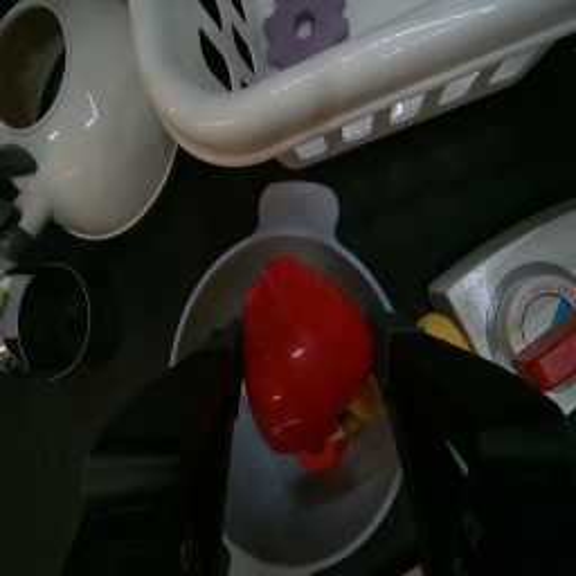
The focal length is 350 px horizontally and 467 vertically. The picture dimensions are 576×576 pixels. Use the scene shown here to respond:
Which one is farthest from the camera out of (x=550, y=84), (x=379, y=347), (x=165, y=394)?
(x=550, y=84)

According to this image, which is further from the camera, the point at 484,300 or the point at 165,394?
the point at 484,300

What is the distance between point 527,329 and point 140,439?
0.153 metres

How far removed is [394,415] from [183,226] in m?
0.148

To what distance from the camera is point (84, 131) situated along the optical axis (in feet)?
0.556

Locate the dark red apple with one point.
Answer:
(304,352)

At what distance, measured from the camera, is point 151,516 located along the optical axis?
7.0cm

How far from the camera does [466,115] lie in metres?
0.186

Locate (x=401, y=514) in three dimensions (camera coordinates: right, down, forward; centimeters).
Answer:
(5.7, 8.7, 17.9)

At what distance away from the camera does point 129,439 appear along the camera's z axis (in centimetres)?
7.3

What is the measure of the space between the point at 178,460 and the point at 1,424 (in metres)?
0.229

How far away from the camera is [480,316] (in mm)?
160

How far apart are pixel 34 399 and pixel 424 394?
238 mm

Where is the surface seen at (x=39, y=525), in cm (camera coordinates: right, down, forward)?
(-15.4, 11.0, 21.5)

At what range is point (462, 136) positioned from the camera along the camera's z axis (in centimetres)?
18.6

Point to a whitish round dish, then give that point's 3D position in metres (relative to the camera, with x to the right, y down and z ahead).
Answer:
(68,113), at (-0.105, -0.061, 0.166)

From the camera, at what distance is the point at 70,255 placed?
0.739 feet

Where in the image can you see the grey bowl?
(226,282)

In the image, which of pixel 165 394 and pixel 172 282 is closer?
pixel 165 394

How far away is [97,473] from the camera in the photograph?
0.070 metres
